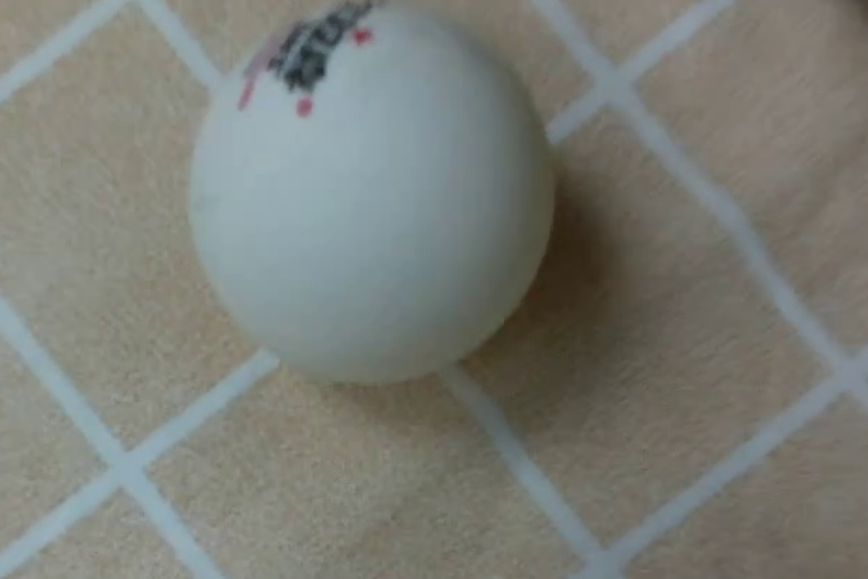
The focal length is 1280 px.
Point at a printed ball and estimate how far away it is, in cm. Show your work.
Pixel: (373, 191)
Edges: (295, 24), (449, 364)
Span in the image = √((449 - 295)² + (364 - 24)²) = 373 px
Real span ≈ 3.9 cm
Distance from the camera = focal length · real span / span in the image = 1280 · 3.9 / 373 = 13.4 cm
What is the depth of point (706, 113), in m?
0.168
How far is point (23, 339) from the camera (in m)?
0.163
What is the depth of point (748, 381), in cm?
16.5
